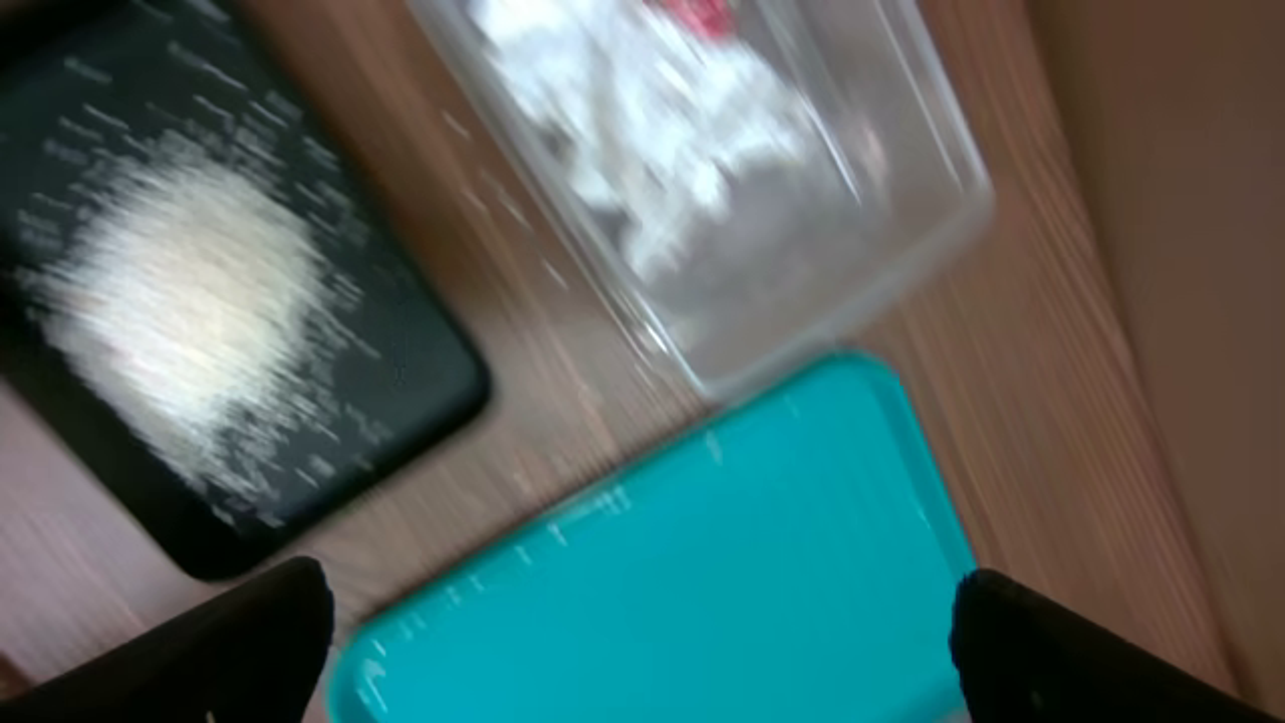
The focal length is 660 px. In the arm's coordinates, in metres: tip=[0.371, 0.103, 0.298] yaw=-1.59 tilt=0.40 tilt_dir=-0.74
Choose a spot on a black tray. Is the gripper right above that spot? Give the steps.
Black tray: at (127, 73)
Spot straight below the gripper: (505, 338)
Offset right in the image ≈ -0.180 m
Offset up in the image ≈ 0.135 m
Image right, in the arm's axes = (cos(yaw), sin(yaw)) = (cos(-1.59), sin(-1.59)) = (-0.019, -1.000)
Image up, in the arm's axes = (-sin(yaw), cos(yaw)) = (1.000, -0.019)
Move = offset right * image right + offset up * image up = -0.180 * (-0.019, -1.000) + 0.135 * (1.000, -0.019) = (0.138, 0.177) m
Goal = tip + move = (0.371, 0.103) + (0.138, 0.177) = (0.509, 0.280) m
Length of the move = sqrt(0.138^2 + 0.177^2) = 0.224 m
Lined up (within 0.02 m)? 0.224 >= 0.02, so no
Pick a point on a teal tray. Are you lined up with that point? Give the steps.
Teal tray: at (725, 591)
Spot straight below the gripper: (505, 338)
Offset right in the image ≈ 0.144 m
Offset up in the image ≈ -0.176 m
Image right, in the arm's axes = (cos(yaw), sin(yaw)) = (cos(-1.59), sin(-1.59)) = (-0.019, -1.000)
Image up, in the arm's axes = (-sin(yaw), cos(yaw)) = (1.000, -0.019)
Move = offset right * image right + offset up * image up = 0.144 * (-0.019, -1.000) + (-0.176) * (1.000, -0.019) = (-0.179, -0.141) m
Goal = tip + move = (0.371, 0.103) + (-0.179, -0.141) = (0.192, -0.038) m
Length of the move = sqrt((-0.179)^2 + (-0.141)^2) = 0.228 m
Lined up (within 0.02 m)? 0.228 >= 0.02, so no
